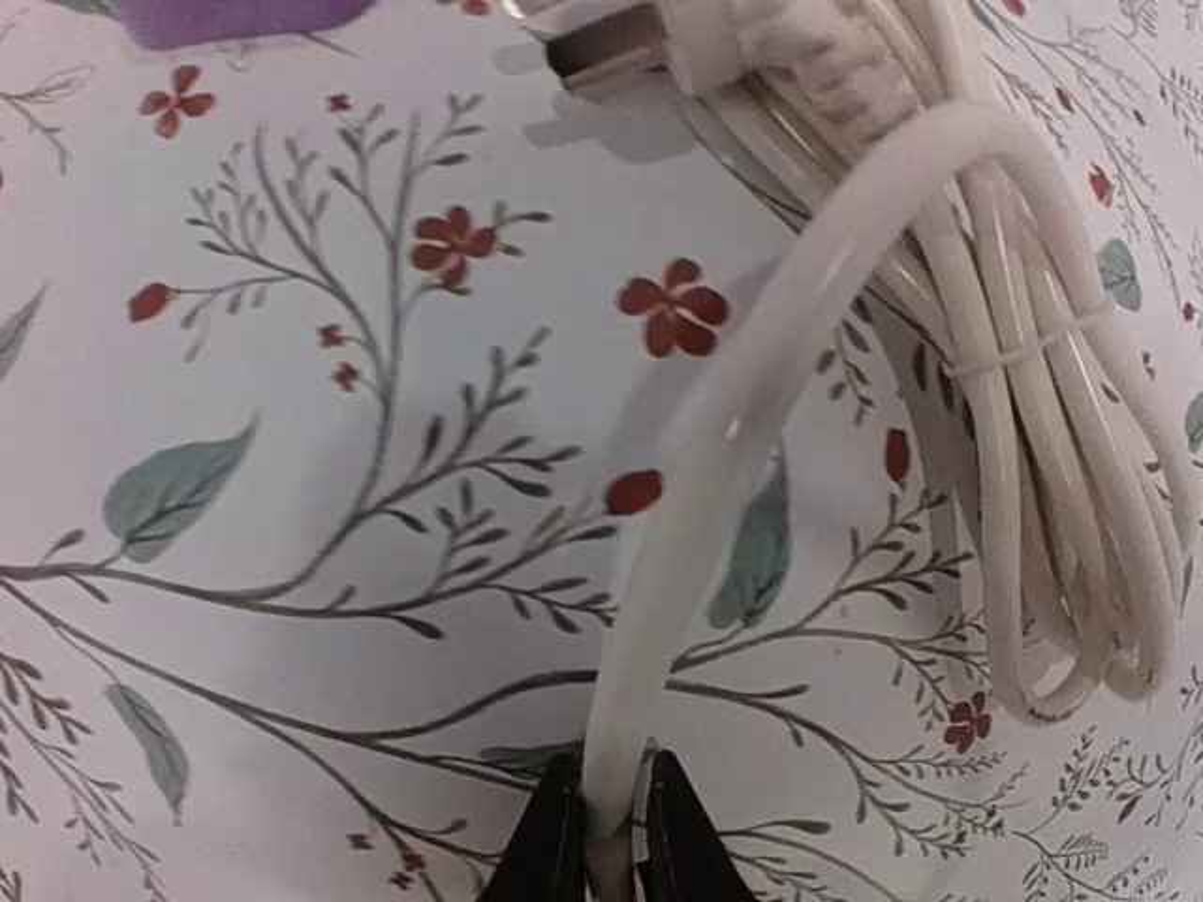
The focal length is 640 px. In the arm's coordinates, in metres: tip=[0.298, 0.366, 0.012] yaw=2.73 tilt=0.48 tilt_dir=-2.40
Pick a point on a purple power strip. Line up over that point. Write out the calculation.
Purple power strip: pixel (160, 23)
Going straight down, the gripper lands at: (611, 777)
Error right in the picture ≈ -0.080 m
Error up in the picture ≈ 0.130 m
Picture right, in the arm's axes = (cos(yaw), sin(yaw)) = (cos(2.73), sin(2.73)) = (-0.916, 0.400)
Picture up, in the arm's axes = (-sin(yaw), cos(yaw)) = (-0.400, -0.916)
Move = error right × picture right + error up × picture up = -0.080 × (-0.916, 0.400) + 0.130 × (-0.400, -0.916) = (0.021, -0.151) m
Goal = tip + move = (0.298, 0.366) + (0.021, -0.151) = (0.319, 0.215) m
Distance to move = √(0.021² + (-0.151)²) = 0.152 m
Lined up already (within 0.02 m)? 0.152 ≥ 0.02, so no
